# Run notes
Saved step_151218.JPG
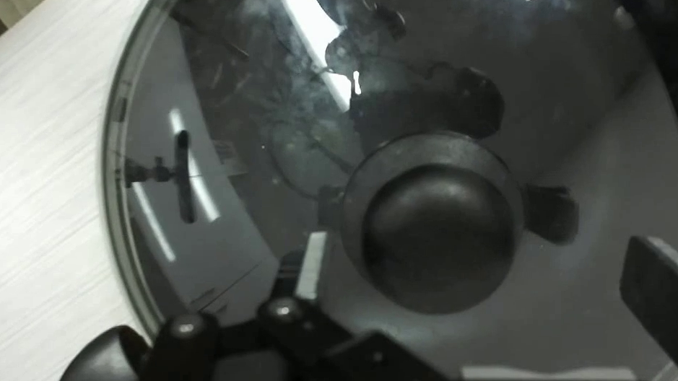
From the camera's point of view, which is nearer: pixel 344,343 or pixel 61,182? pixel 344,343
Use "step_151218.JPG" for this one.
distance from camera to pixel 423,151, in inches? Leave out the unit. 6.5
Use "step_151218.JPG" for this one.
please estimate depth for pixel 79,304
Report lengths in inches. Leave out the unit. 13.5
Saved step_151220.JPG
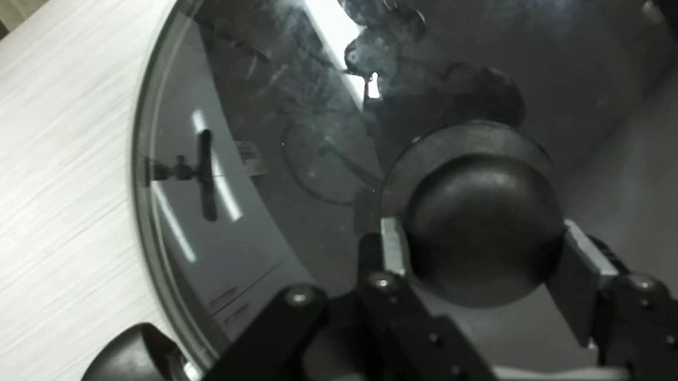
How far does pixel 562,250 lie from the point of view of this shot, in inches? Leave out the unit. 6.0
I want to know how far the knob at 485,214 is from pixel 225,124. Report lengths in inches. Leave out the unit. 4.6
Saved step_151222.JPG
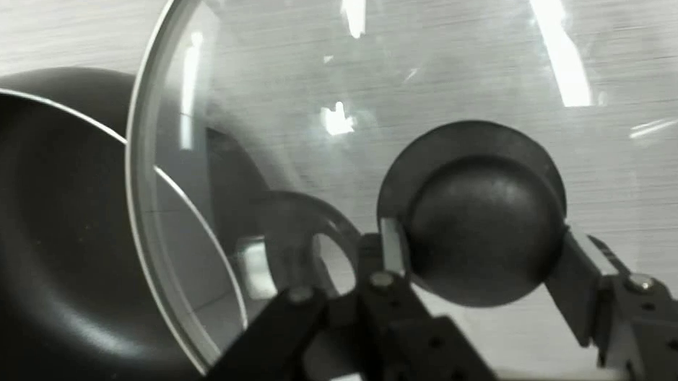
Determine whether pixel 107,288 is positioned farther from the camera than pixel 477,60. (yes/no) Yes.
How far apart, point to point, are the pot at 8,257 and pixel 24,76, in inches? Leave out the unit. 7.2
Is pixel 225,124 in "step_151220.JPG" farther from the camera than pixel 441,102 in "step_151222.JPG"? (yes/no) No.
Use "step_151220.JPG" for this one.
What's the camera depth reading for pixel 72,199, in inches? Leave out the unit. 12.8
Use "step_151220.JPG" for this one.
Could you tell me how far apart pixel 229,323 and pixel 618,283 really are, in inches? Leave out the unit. 6.6
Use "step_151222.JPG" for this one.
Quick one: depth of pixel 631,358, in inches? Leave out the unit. 3.8
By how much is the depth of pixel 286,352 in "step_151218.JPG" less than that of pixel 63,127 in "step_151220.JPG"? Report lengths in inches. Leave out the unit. 8.3
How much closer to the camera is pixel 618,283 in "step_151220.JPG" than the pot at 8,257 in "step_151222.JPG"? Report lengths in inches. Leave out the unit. 11.4
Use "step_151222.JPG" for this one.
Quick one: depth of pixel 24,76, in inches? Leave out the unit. 11.5
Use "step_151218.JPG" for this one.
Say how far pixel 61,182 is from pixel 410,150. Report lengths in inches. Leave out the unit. 9.6
